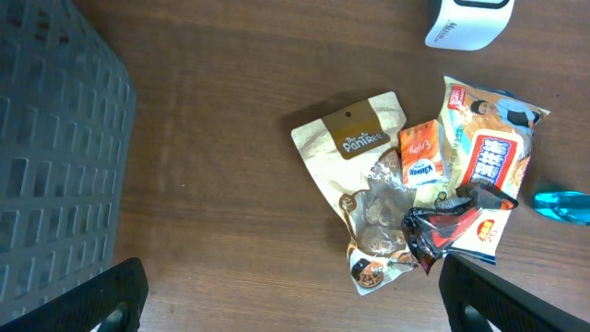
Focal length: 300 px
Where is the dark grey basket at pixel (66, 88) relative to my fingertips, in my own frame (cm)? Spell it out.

nineteen centimetres to the left; two centimetres up; eighteen centimetres forward

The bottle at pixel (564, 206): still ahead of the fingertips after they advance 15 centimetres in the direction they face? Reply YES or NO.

YES

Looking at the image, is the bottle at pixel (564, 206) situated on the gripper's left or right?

right

